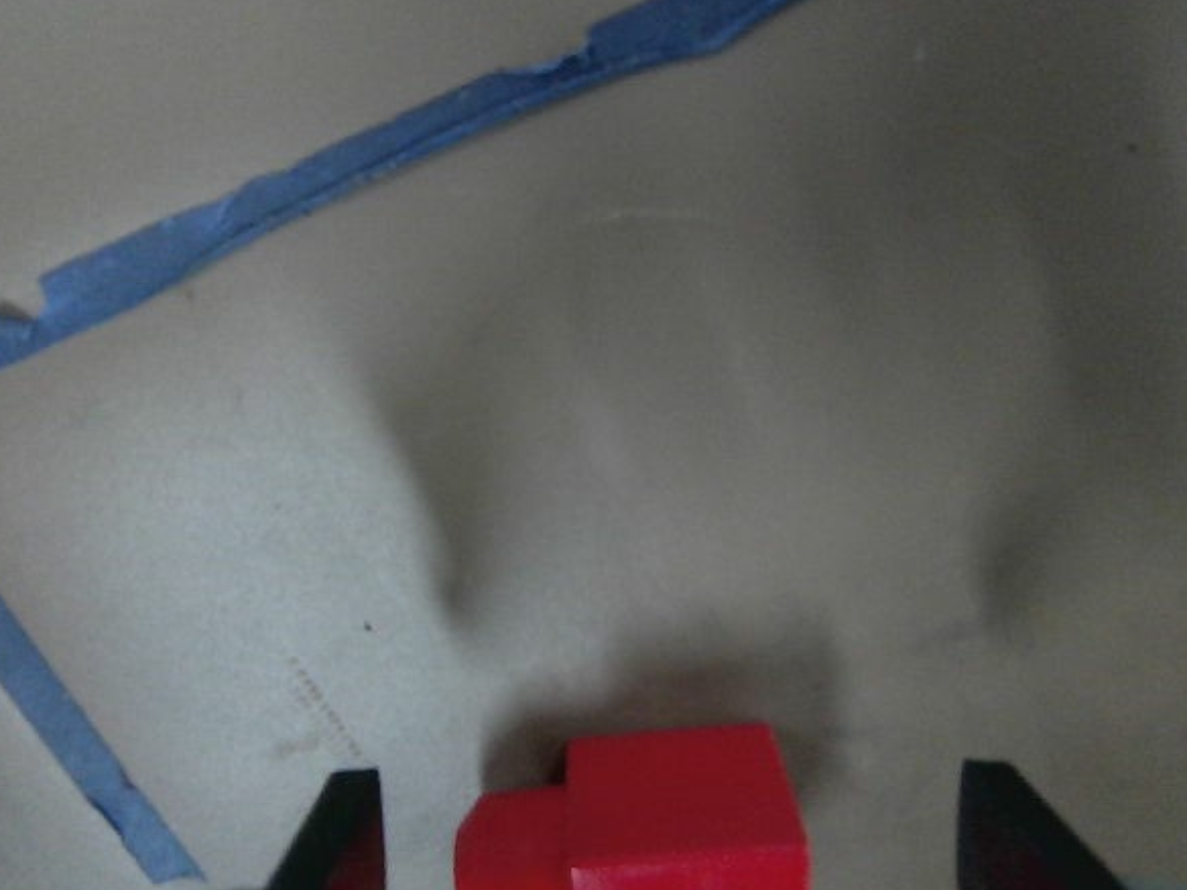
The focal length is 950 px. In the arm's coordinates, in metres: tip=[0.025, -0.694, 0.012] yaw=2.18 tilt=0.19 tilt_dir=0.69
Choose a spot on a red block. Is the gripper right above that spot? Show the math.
Red block: pixel (669, 832)
Where the gripper would land: (665, 785)
Offset right in the picture ≈ 0.000 m
Offset up in the picture ≈ 0.000 m
Picture right, in the arm's axes = (cos(yaw), sin(yaw)) = (cos(2.18), sin(2.18)) = (-0.572, 0.820)
Picture up, in the arm's axes = (-sin(yaw), cos(yaw)) = (-0.820, -0.572)
Move = offset right × picture right + offset up × picture up = 0.000 × (-0.572, 0.820) + 0.000 × (-0.820, -0.572) = (0.000, 0.000) m
Target = tip + move = (0.025, -0.694) + (0.000, 0.000) = (0.025, -0.694) m
Length of the move = √(0.000² + 0.000²) = 0.000 m
Lined up (within 0.02 m)? 0.000 < 0.02, so yes
